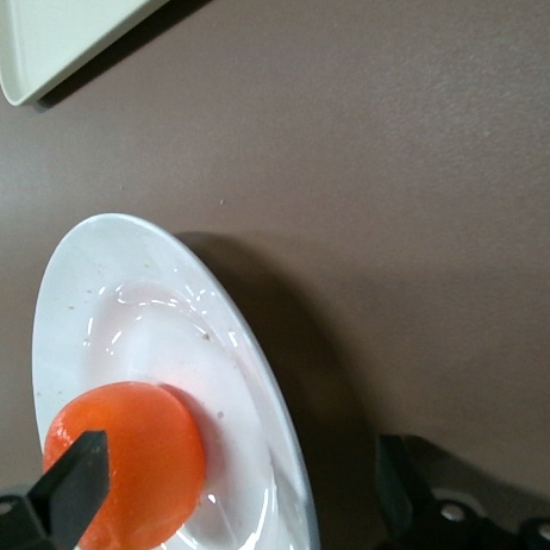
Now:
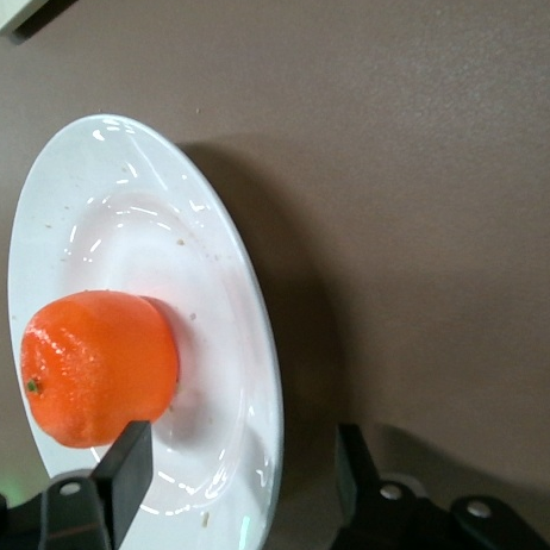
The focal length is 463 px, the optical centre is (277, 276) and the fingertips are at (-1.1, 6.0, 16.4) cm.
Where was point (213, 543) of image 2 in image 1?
out of view
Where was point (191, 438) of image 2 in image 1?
[220, 536]
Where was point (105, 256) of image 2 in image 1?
[127, 341]
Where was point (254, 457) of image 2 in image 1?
out of view
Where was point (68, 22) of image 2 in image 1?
[90, 96]
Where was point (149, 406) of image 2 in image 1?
[176, 515]
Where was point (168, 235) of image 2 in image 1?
[189, 330]
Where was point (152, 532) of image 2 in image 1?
out of view
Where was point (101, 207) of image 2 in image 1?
[122, 296]
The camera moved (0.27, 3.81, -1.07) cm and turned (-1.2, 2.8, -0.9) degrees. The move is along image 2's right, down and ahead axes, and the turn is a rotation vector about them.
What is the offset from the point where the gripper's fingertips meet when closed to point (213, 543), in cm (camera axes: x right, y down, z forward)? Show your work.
In image 1: out of view, so can't triangulate
Depth ≈ 19.1 cm
Right of the camera = (x - centre x) · depth / focal length = (213 - 277) · 19.1 / 463 = -2.6 cm
Down from the camera = (y - centre y) · depth / focal length = (543 - 276) · 19.1 / 463 = 11.0 cm
Offset = (right, down, depth) - fingertips = (-2.6, 11.0, 19.1) - (-1.1, 6.0, 16.4) = (-1.5, 5.0, 2.7) cm
Would the fingertips close on that exact spot? no
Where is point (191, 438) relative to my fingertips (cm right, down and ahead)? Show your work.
In image 1: (220, 536)
Lens distortion: small
Corrected for the turn = (220, 536) rotated by (1.2, -2.8, 0.9) degrees = (194, 524)
Shift in y = 524 - 438 = 86 px
Pixels from centre = 524 - 276 = 248 px
Depth = (focal length · move down - pixels from centre · move ahead) / shift = (463 · 3.81 - 248 · (-1.07)) / 86 = (1764.03 - (-265.36)) / 86 = 2029.39 / 86 = 23.6 cm
Right of the camera = (x - centre x) · depth / focal length = (191 - 277) · 23.6 / 463 = -4.4 cm
Down from the camera = (y - centre y) · depth / focal length = (438 - 276) · 23.6 / 463 = 8.3 cm
Offset = (right, down, depth) - fingertips = (-4.4, 8.3, 23.6) - (-1.1, 6.0, 16.4) = (-3.3, 2.3, 7.2) cm
Would the fingertips close on that exact spot? no
